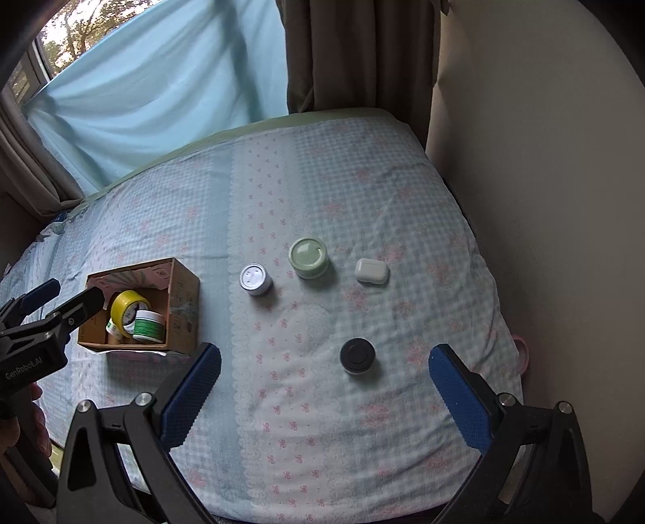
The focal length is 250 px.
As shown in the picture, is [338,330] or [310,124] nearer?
[338,330]

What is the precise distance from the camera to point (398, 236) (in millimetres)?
465

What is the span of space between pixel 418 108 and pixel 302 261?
68.8 cm

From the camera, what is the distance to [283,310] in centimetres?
43.8

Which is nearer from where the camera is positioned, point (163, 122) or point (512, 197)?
point (512, 197)

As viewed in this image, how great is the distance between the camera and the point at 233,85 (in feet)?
2.294

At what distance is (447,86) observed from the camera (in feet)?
1.697

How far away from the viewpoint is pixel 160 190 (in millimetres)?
607

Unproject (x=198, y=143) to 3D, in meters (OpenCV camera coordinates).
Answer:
(-0.426, -0.458, 0.683)

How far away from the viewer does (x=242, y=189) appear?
0.562 metres

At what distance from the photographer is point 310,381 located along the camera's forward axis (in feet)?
1.244

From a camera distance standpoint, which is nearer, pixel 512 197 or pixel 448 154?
pixel 512 197

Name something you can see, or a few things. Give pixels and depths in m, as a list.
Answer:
- box [181,298]: 0.400 m
- tin [256,279]: 0.426 m
- green-label jar [149,324]: 0.386 m
- earbud case [372,271]: 0.429 m
- black-lid jar [357,356]: 0.347 m
- green jar [309,257]: 0.430 m

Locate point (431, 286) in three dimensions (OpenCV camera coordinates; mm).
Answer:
(197, 18, 417)

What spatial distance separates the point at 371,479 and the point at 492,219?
2.174 ft

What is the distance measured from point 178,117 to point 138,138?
0.234 m

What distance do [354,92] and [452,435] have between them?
95.2cm

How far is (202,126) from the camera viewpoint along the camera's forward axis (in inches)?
32.59
